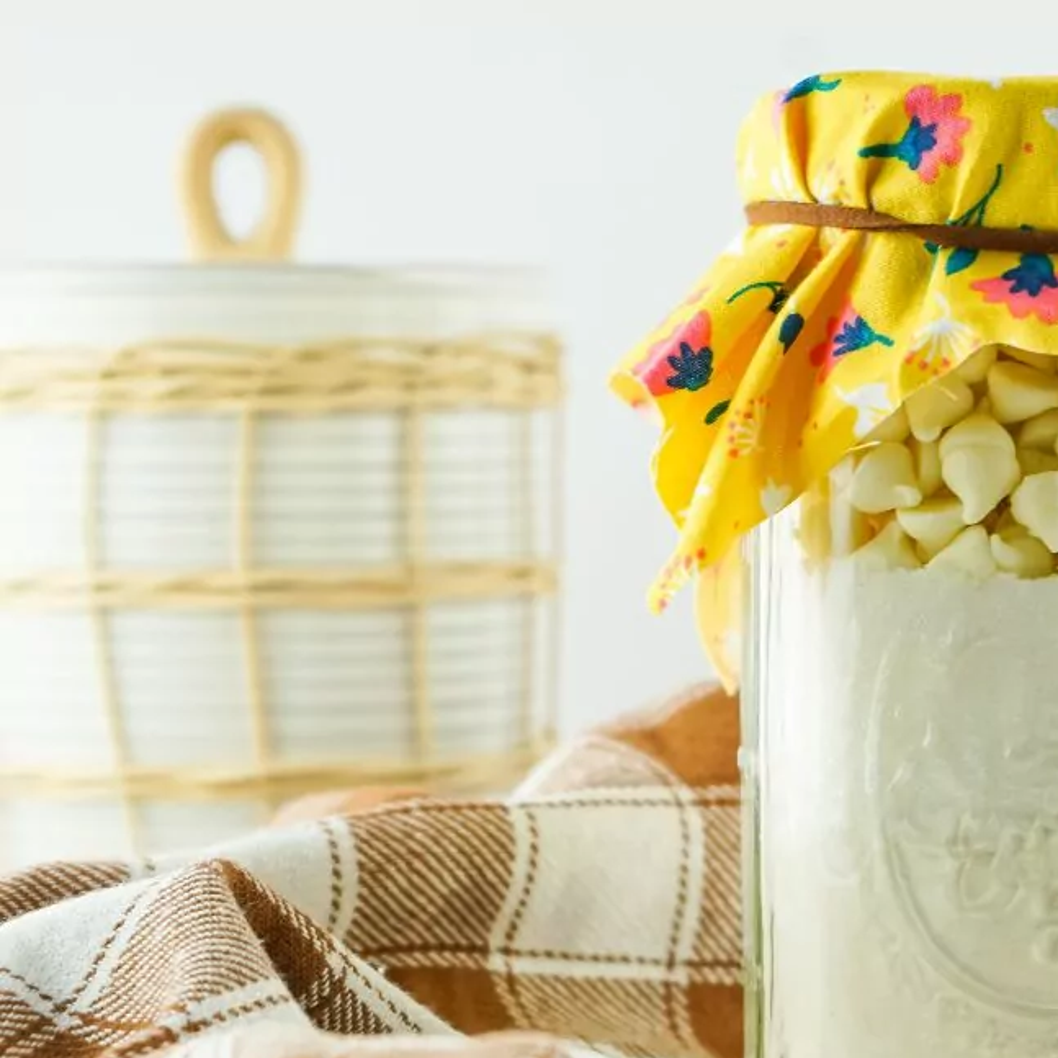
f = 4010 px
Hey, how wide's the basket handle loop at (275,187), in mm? 26 millimeters
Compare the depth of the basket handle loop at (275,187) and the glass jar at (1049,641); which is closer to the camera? The glass jar
